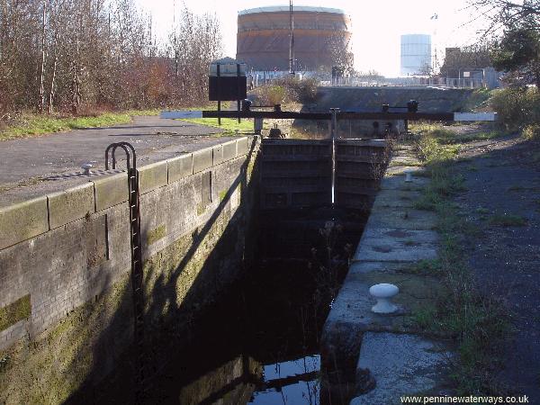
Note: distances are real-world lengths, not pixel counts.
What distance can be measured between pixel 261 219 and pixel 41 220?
959 cm

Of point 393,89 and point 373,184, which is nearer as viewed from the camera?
point 373,184

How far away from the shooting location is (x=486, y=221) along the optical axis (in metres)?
8.07

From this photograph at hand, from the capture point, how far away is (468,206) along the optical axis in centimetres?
917

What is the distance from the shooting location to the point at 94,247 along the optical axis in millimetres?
6438

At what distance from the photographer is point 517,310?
4926mm

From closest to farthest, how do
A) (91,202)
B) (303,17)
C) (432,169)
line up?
1. (91,202)
2. (432,169)
3. (303,17)

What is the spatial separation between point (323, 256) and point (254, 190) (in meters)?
2.00

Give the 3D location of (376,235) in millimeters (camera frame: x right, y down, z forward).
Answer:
(1233, 380, 7738)

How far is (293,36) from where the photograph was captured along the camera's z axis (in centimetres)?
5831

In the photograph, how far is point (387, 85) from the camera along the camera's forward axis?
44312 mm

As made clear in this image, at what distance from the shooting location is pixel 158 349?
798cm

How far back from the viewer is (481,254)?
659 centimetres

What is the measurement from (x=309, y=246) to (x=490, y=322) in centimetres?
984

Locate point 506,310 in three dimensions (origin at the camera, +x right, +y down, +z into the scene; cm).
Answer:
(172, 78, 486)

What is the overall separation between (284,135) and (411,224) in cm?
1021

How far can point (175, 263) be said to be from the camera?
8828 mm

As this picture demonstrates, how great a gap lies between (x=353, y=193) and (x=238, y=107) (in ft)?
11.4

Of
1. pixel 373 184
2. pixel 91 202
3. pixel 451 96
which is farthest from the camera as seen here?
pixel 451 96

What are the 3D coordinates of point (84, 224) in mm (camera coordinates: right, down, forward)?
(-1716, 204, 6184)

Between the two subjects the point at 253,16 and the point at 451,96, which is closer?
the point at 451,96

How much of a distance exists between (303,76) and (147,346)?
3706cm
